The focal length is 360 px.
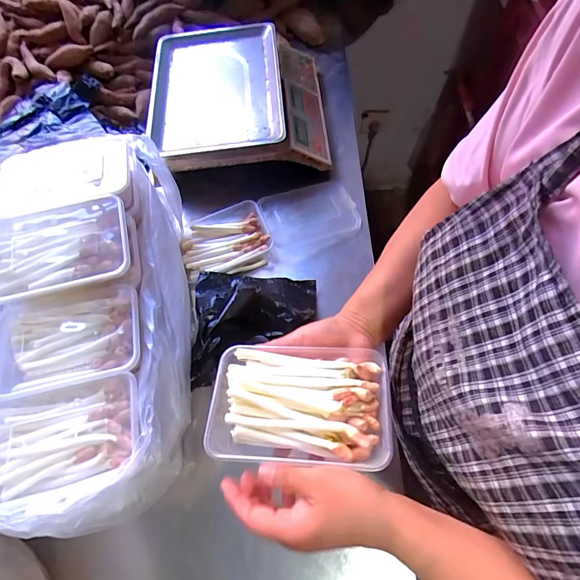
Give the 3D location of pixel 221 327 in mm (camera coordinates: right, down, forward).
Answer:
(-98, 55, 523)

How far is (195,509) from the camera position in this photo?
0.504m

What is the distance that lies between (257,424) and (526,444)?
0.706 ft

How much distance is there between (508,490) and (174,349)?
1.192 feet

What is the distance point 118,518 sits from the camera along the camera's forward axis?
0.389m

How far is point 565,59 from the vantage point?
0.724 ft

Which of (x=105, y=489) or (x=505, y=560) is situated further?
(x=105, y=489)

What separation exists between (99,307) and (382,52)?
1144mm

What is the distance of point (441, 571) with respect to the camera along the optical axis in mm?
257

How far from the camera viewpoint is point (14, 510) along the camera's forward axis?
348mm

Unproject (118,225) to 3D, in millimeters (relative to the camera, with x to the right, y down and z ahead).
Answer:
(-210, -79, 444)

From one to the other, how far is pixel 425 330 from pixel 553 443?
0.121m

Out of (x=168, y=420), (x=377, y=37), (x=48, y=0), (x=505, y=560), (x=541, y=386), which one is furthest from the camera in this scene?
(x=377, y=37)

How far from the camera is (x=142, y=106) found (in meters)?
0.754

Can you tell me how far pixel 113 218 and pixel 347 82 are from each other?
655mm

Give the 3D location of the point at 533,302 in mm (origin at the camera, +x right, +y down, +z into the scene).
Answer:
(157, 8, 235)

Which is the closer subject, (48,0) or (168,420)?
(168,420)

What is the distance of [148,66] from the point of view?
803 mm

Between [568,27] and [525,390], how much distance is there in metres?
0.231

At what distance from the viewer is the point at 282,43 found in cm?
76.6

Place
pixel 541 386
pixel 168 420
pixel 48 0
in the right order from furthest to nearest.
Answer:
pixel 48 0 → pixel 168 420 → pixel 541 386

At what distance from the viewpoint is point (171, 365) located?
44.3cm

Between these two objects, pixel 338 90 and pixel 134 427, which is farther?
pixel 338 90
